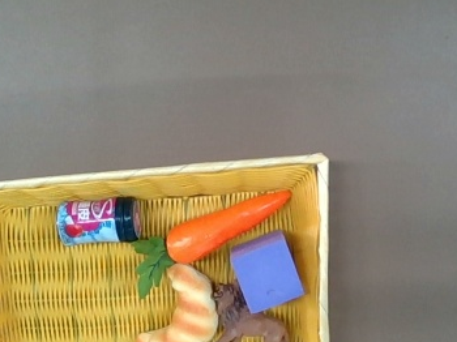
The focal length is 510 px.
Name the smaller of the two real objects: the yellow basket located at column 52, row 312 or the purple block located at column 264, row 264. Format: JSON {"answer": "purple block"}
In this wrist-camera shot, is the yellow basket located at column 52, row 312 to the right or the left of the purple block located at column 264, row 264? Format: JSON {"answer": "left"}
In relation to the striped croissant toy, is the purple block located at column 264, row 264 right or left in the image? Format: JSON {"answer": "right"}
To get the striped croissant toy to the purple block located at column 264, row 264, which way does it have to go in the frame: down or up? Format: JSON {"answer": "up"}
